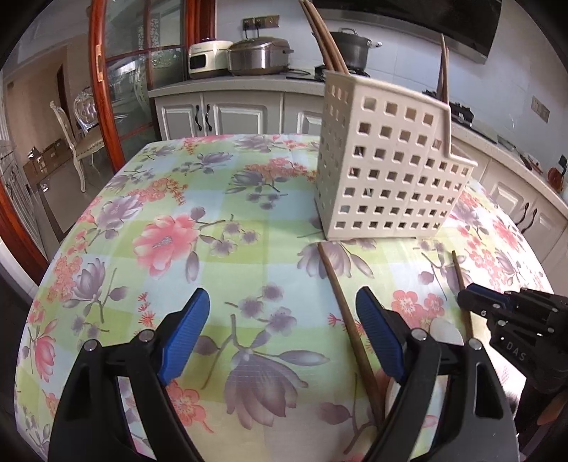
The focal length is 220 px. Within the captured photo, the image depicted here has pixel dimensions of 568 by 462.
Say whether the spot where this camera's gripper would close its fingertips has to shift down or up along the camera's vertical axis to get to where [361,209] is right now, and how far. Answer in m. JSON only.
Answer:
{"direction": "up", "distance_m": 0.056}

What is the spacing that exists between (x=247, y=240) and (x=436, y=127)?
7.63 inches

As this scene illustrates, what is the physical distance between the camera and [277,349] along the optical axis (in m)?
0.14

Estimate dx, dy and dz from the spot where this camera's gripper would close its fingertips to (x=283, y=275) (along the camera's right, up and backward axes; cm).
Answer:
(0.0, 0.0, -5.1)

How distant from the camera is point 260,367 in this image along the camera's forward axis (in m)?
0.13

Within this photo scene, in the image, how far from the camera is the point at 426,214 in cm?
18.7

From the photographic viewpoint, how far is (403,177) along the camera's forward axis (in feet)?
0.51

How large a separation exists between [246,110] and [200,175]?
59.4cm

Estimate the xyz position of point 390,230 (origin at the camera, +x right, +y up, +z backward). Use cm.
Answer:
(10.8, 0.4, -20.1)

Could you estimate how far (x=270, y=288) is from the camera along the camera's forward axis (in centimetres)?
17.2

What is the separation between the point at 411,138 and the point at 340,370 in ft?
0.57

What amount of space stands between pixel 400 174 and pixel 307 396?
17.7 centimetres

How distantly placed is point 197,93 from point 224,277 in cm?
92.9

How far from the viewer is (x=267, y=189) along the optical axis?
272mm

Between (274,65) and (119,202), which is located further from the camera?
(274,65)

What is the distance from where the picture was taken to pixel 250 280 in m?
0.18

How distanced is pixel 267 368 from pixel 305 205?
0.585 ft

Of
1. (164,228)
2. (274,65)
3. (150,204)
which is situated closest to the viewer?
(164,228)

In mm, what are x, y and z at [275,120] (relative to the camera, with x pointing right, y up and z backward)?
(-27, 415, -727)

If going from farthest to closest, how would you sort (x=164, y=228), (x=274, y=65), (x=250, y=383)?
(x=274, y=65)
(x=164, y=228)
(x=250, y=383)

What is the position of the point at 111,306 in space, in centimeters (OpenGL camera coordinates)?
(-15.4, -6.5, -14.4)

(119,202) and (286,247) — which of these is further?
(119,202)

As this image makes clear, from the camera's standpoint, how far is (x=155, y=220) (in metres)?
0.23

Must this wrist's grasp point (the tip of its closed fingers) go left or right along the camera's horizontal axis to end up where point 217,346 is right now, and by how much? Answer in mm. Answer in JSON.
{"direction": "left", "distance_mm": 46}

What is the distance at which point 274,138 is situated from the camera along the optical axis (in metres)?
0.41

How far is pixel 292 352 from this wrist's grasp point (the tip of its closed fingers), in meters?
0.05

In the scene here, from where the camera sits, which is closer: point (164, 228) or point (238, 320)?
point (238, 320)
